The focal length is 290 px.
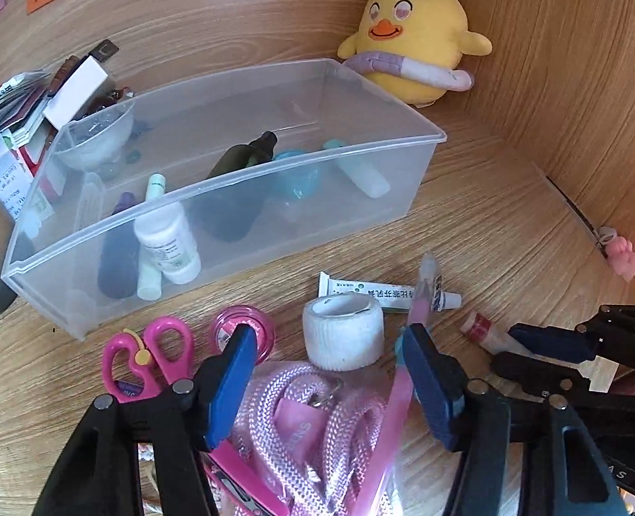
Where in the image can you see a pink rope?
(311, 428)

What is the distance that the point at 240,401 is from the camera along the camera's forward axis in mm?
91

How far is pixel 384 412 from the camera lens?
0.11 meters

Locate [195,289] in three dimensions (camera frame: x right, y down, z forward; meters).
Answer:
(-0.076, 0.020, 0.169)

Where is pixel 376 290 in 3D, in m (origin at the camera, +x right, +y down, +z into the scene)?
(0.033, 0.018, 0.159)

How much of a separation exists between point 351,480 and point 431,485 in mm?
52

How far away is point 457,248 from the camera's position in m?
0.20

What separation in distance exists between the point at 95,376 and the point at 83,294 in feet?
0.17

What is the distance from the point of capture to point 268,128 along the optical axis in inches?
10.57

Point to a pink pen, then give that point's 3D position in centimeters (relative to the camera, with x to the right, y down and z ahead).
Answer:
(396, 404), at (3.2, 6.1, 10.6)

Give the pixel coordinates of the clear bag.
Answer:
(330, 509)

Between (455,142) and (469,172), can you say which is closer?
(469,172)

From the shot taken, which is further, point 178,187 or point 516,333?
point 178,187

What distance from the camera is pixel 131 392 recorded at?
0.387 feet

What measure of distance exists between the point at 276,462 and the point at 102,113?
27.0cm

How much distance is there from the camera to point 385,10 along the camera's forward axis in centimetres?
24.0

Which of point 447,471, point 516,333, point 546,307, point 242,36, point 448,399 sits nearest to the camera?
point 448,399

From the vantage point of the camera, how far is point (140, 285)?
0.458ft

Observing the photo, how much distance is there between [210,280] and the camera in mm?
167

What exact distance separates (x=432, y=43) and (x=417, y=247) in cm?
23.8

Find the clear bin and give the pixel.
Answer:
(216, 215)
